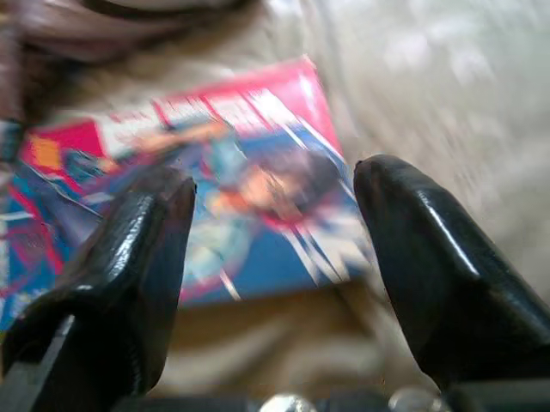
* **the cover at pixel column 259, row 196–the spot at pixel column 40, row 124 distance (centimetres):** 19.5
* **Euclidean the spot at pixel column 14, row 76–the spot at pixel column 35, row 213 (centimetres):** 11.3
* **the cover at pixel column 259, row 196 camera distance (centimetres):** 18.0
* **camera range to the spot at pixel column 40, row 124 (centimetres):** 26.0
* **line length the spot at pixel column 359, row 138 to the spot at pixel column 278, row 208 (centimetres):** 6.2
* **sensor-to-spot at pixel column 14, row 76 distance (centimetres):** 24.4
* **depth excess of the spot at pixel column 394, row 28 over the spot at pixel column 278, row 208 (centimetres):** 6.7
